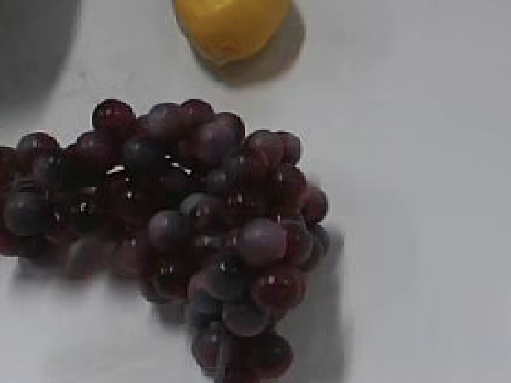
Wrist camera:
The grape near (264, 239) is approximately 2 centimeters in width.
